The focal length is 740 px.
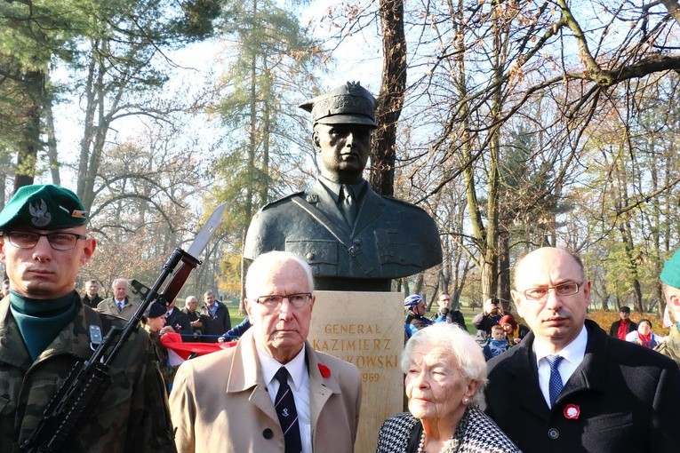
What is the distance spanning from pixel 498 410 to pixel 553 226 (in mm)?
18128

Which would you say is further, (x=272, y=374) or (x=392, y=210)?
(x=392, y=210)

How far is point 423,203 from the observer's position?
645 inches

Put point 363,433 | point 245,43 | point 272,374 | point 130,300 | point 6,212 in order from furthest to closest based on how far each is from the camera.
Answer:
1. point 245,43
2. point 130,300
3. point 363,433
4. point 272,374
5. point 6,212

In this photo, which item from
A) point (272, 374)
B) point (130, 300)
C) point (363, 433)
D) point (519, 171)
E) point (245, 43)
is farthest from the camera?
point (245, 43)

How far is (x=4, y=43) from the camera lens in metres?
12.2

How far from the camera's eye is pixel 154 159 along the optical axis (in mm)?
28969

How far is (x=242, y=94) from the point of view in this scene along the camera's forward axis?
2547 centimetres

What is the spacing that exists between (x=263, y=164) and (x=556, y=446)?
77.3 ft

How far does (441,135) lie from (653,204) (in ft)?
15.9

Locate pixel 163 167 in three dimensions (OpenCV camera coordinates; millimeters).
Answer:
(-6415, -2144, 26672)

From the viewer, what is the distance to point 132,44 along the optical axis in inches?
575

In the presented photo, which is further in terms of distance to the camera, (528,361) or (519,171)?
(519,171)

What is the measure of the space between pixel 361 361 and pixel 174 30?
11.1 meters

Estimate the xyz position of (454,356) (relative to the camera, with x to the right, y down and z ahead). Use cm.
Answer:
(41, 47, 264)

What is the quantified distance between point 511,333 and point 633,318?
17109 millimetres

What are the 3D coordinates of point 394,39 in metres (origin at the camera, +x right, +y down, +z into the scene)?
(0.67, -2.32, 9.10)

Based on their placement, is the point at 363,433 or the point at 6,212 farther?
the point at 363,433

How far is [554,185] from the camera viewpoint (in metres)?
9.71

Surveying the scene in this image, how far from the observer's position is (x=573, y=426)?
264 cm

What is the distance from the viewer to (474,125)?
9.63 metres

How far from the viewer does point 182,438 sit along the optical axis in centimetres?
274

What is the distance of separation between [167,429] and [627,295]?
134 feet
